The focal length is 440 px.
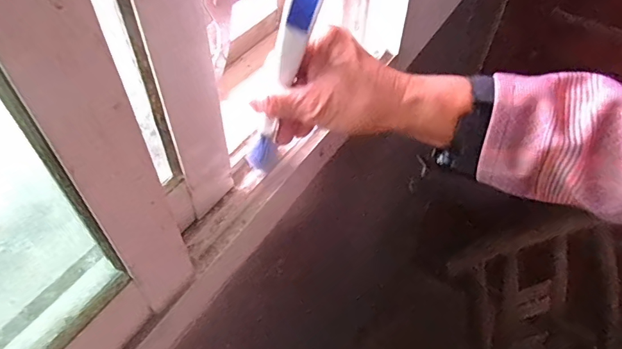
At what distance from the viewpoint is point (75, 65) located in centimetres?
15.3

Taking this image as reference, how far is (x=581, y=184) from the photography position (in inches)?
10.63

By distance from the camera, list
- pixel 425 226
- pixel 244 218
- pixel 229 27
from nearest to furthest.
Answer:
pixel 244 218 → pixel 229 27 → pixel 425 226

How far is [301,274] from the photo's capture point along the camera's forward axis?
4.455ft

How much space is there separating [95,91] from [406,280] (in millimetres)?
1289

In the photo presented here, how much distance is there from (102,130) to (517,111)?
226mm

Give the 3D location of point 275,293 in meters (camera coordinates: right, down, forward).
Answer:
(-0.106, 0.359, 1.335)

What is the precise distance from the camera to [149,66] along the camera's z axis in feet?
0.76

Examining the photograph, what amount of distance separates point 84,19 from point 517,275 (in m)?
0.88

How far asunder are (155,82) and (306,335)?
121.8 cm

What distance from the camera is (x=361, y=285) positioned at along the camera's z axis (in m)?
1.37

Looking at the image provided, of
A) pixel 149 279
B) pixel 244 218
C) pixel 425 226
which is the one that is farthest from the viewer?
pixel 425 226

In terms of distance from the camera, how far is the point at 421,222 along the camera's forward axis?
4.336 ft

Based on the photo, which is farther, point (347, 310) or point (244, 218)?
point (347, 310)

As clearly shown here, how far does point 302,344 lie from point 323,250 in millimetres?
281

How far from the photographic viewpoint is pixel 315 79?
0.29 meters

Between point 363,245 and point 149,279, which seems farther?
point 363,245

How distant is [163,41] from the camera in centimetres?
23.0

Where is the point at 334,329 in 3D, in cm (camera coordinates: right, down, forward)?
(7.2, 46.9, 134.0)

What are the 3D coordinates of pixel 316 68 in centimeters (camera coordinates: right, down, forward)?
(0.4, -7.2, 29.4)

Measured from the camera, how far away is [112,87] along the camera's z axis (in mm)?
170

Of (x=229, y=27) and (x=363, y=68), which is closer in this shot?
(x=363, y=68)

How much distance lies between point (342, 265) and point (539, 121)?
115.3 centimetres
